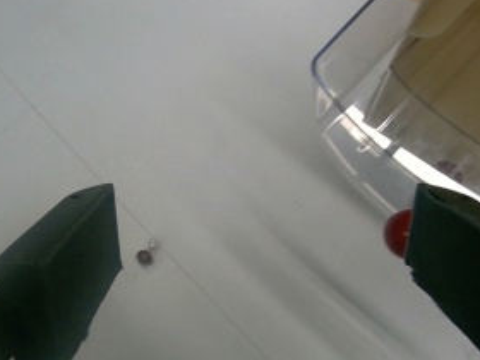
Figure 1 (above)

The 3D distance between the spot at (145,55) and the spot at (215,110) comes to 9cm.
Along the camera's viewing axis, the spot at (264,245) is 25cm out.
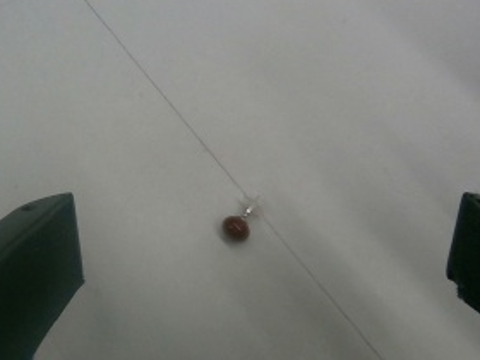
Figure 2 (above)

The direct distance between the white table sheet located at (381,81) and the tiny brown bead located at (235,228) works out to 10cm.
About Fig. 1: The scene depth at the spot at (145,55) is 33cm.
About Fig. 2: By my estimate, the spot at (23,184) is 16cm from the camera.
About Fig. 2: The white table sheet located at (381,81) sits 18cm from the camera.
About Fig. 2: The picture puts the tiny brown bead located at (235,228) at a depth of 14cm.
